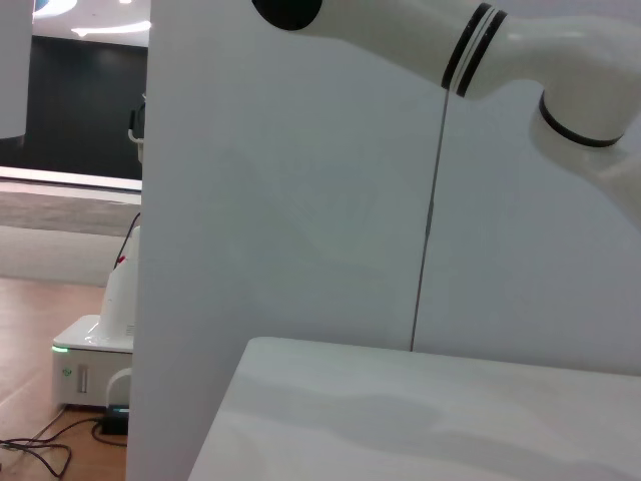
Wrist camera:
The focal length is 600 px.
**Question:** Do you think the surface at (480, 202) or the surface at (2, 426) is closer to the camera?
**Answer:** The surface at (480, 202)

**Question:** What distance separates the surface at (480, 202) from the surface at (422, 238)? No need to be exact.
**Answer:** 9 cm

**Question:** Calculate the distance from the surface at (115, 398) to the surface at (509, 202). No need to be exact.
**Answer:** 178 cm

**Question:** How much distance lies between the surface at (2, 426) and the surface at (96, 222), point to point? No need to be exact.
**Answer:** 373 cm

